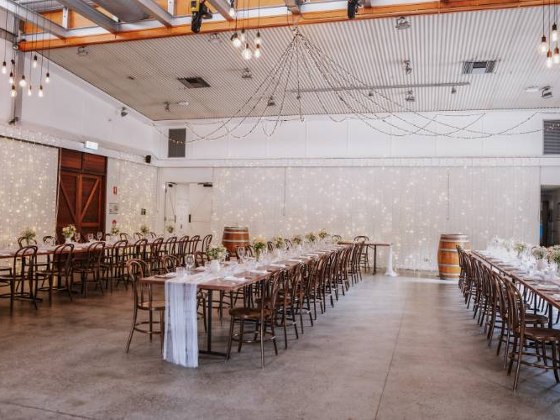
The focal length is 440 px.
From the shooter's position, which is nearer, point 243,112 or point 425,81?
point 425,81

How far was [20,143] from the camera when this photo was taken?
339 inches

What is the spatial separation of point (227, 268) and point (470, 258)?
3.78m

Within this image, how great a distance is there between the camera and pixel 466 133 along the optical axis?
11186 mm

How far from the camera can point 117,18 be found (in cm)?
757

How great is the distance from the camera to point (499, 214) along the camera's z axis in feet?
36.0

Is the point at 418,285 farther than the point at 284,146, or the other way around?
the point at 284,146

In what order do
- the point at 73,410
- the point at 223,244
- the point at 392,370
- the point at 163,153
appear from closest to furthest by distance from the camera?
the point at 73,410 → the point at 392,370 → the point at 223,244 → the point at 163,153

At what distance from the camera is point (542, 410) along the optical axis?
319 centimetres

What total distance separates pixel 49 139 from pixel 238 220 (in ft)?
17.5

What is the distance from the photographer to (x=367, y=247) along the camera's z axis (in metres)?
11.6

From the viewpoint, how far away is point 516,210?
10.9 metres

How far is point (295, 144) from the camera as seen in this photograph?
12.4 meters

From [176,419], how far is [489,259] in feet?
22.0

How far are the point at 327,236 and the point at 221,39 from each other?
528 cm

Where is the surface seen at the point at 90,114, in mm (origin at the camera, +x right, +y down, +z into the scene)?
(-4504, -2263, 10500)

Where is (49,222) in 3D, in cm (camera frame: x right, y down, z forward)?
(-487, 26, 937)

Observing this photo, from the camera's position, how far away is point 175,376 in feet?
12.3

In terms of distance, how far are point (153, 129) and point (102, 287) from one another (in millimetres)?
6935

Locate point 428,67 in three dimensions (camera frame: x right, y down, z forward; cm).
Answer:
(283, -271, 837)

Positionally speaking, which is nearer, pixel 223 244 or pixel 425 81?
pixel 425 81

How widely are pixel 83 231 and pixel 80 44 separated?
14.7 ft

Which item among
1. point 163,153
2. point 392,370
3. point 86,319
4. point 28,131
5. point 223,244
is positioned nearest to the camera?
point 392,370
